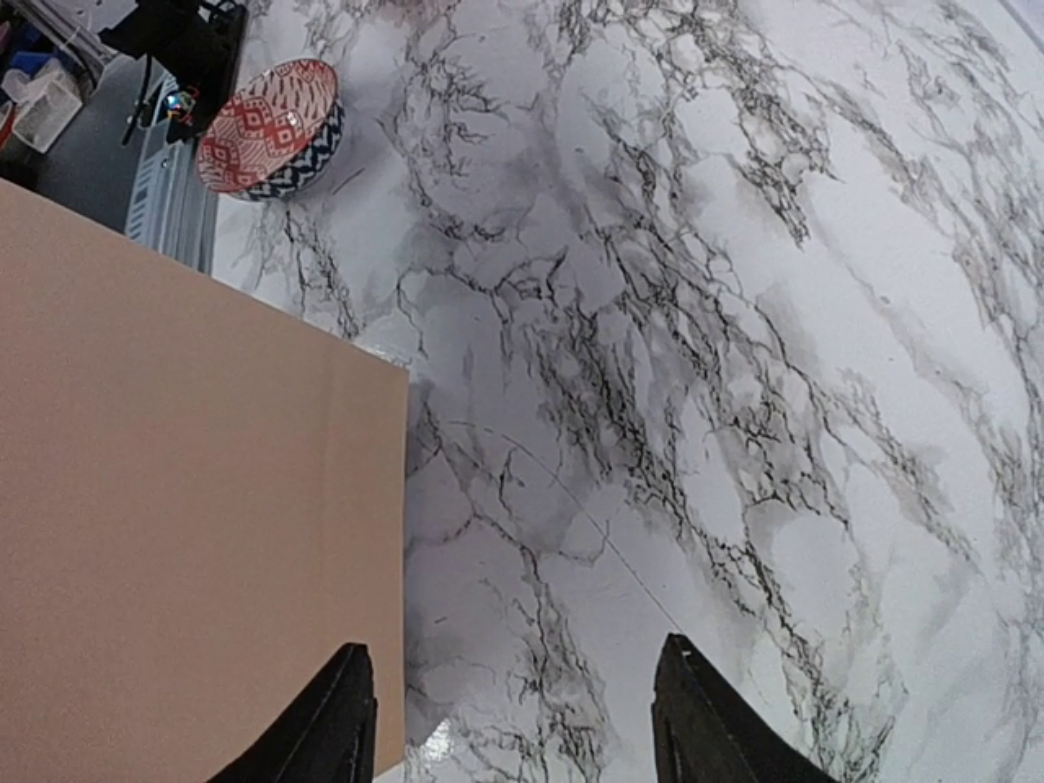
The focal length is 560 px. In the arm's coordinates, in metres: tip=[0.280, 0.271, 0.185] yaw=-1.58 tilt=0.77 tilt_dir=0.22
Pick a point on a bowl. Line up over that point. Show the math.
Bowl: pixel (278, 131)
Spot straight below the gripper: (592, 597)
Gap right in the image ≈ -0.213 m
Gap up in the image ≈ 0.322 m
Image right, in the arm's axes = (cos(yaw), sin(yaw)) = (cos(-1.58), sin(-1.58)) = (-0.009, -1.000)
Image up, in the arm's axes = (-sin(yaw), cos(yaw)) = (1.000, -0.009)
Move = gap right × image right + gap up × image up = -0.213 × (-0.009, -1.000) + 0.322 × (1.000, -0.009) = (0.324, 0.210) m
New position = tip + move = (0.280, 0.271) + (0.324, 0.210) = (0.604, 0.481) m
Length of the move = √(0.324² + 0.210²) = 0.386 m
Lined up before the move (within 0.02 m)? 0.386 ≥ 0.02, so no
